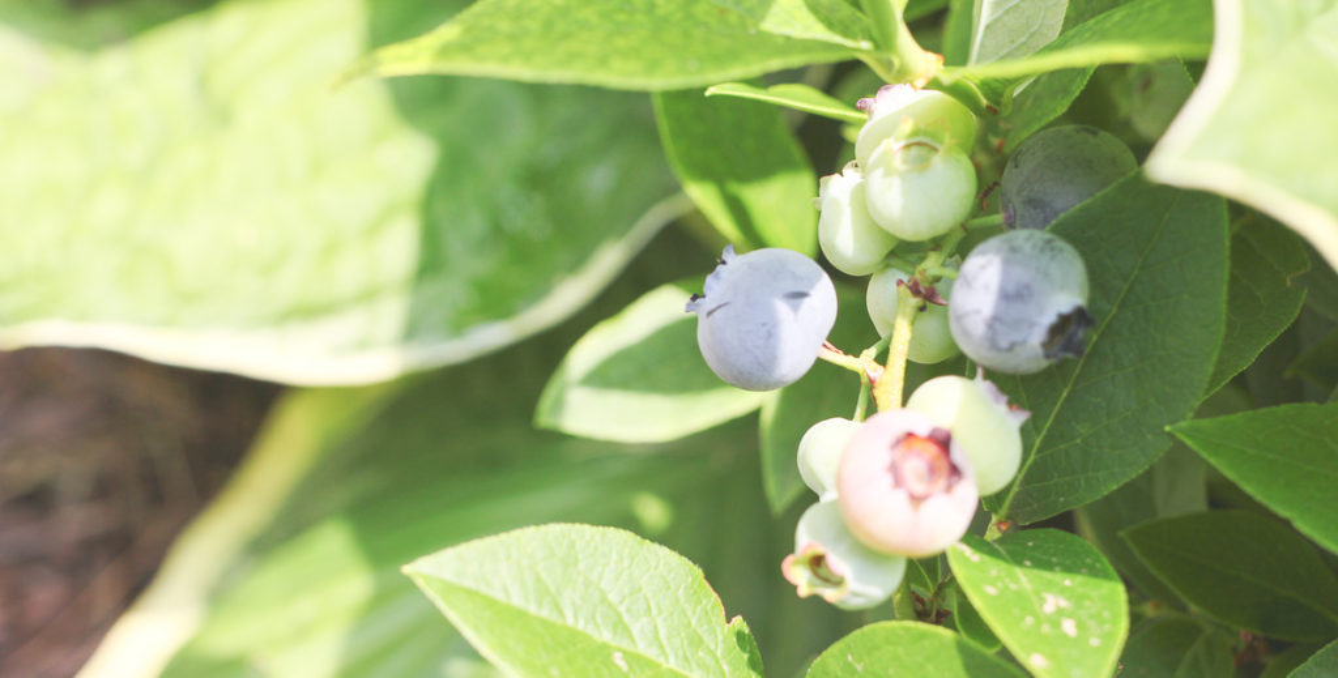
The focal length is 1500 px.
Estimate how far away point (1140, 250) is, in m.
0.131
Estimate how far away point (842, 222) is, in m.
0.141
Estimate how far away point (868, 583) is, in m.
0.127
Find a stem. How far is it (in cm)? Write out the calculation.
Position in the image: (897, 353)
Endpoints: (886, 409), (908, 288)
Apparent size = √((908 - 886)² + (409 - 288)²) = 123 px
Physical size ≈ 1.1 cm
Distance = focal length × physical size / apparent size = 1500 × 1.1 / 123 = 13.4 cm
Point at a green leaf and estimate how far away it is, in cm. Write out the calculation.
Position in the image: (1123, 346)
Endpoints: (1051, 515), (1187, 193)
Apparent size = √((1187 - 1051)² + (515 - 193)²) = 350 px
Physical size ≈ 3.1 cm
Distance = focal length × physical size / apparent size = 1500 × 3.1 / 350 = 13.3 cm
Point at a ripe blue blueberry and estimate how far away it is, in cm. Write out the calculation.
Position in the image: (1019, 302)
Endpoints: (972, 358), (1068, 243)
Apparent size = √((1068 - 972)² + (358 - 243)²) = 150 px
Physical size ≈ 1.3 cm
Distance = focal length × physical size / apparent size = 1500 × 1.3 / 150 = 13.0 cm
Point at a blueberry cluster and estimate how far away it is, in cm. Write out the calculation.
Position in the image: (953, 315)
Endpoints: (821, 591), (972, 118)
Apparent size = √((972 - 821)² + (591 - 118)²) = 497 px
Physical size ≈ 4.5 cm
Distance = focal length × physical size / apparent size = 1500 × 4.5 / 497 = 13.6 cm
